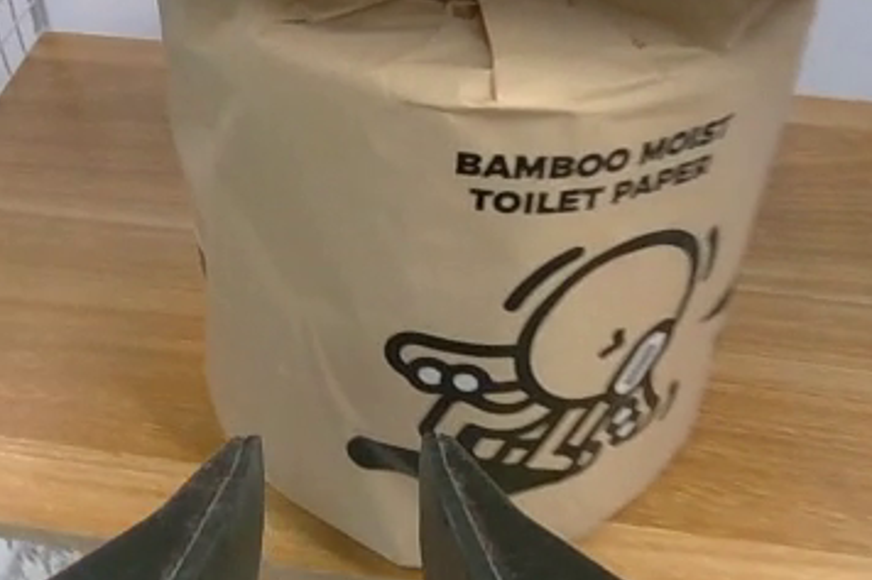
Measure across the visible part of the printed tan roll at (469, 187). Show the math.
Physical span ≈ 9.5 cm
Edges: (199, 226), (776, 144)
Span in the image = √((776 − 199)² + (226 − 144)²) = 583 px
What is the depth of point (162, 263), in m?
0.264
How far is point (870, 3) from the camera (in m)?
0.490
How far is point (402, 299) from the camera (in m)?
0.143
